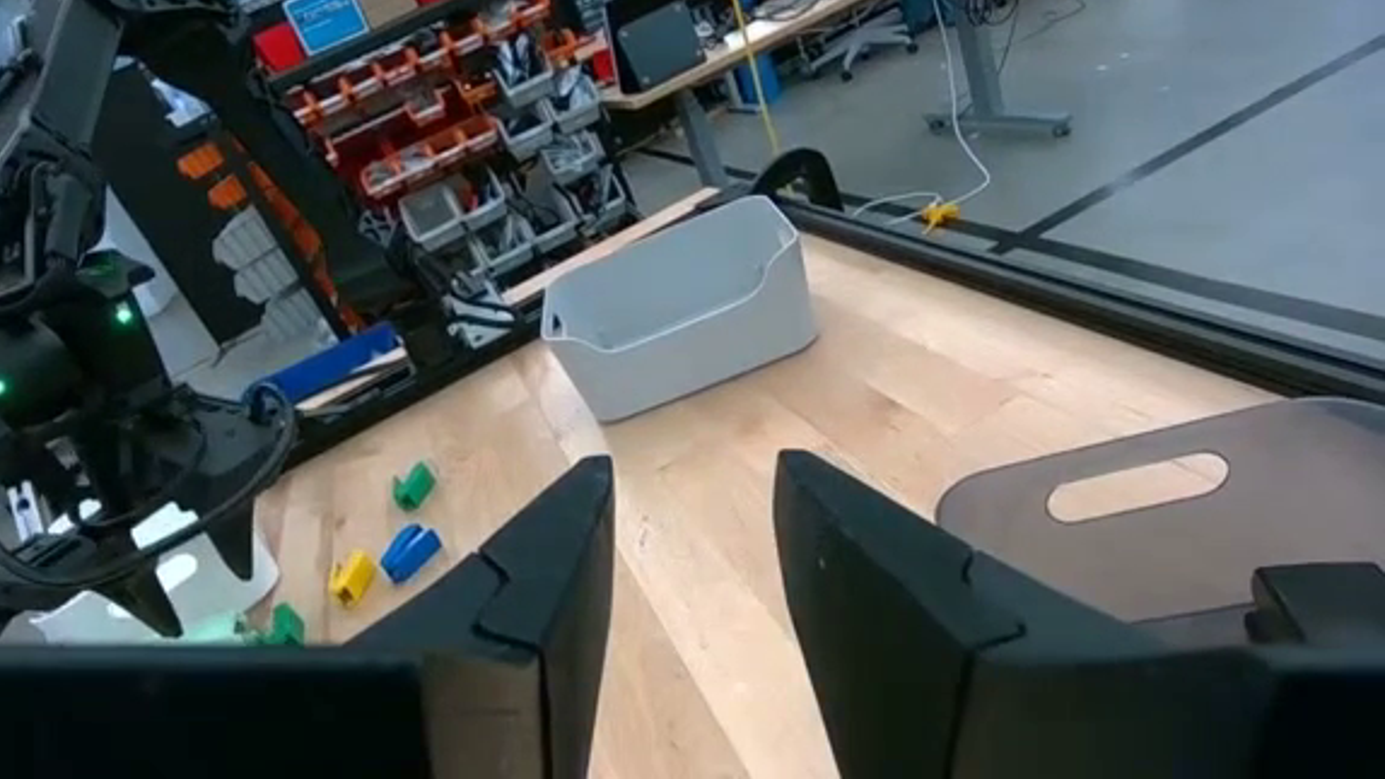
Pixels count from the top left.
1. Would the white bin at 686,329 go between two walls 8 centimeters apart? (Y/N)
N
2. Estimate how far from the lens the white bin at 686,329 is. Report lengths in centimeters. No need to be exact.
about 54 centimeters
